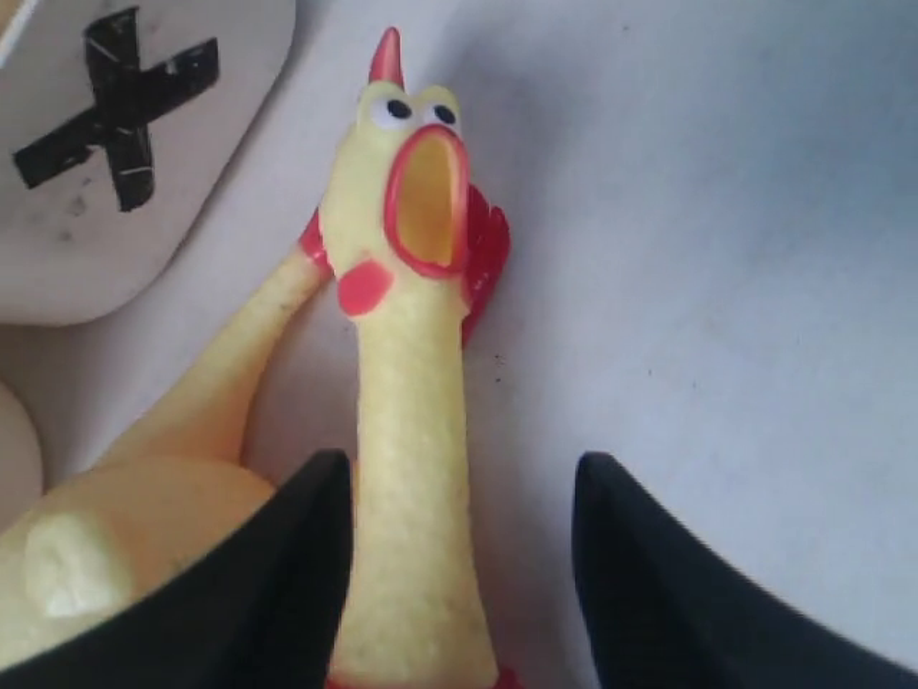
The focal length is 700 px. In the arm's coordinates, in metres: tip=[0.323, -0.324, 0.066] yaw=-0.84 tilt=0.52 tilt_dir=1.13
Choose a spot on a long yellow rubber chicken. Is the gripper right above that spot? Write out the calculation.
Long yellow rubber chicken: pixel (393, 211)
Spot straight below the gripper: (526, 460)
Error right in the picture ≈ -0.023 m
Error up in the picture ≈ 0.058 m
Picture right, in the arm's axes = (cos(yaw), sin(yaw)) = (cos(-0.84), sin(-0.84)) = (0.667, -0.745)
Picture up, in the arm's axes = (-sin(yaw), cos(yaw)) = (0.745, 0.667)
Move = error right · picture right + error up · picture up = -0.023 · (0.667, -0.745) + 0.058 · (0.745, 0.667) = (0.028, 0.056) m
Target = tip + move = (0.323, -0.324) + (0.028, 0.056) = (0.351, -0.268) m
Distance to move = √(0.028² + 0.056²) = 0.063 m
Lined up (within 0.02 m)? 0.063 ≥ 0.02, so no
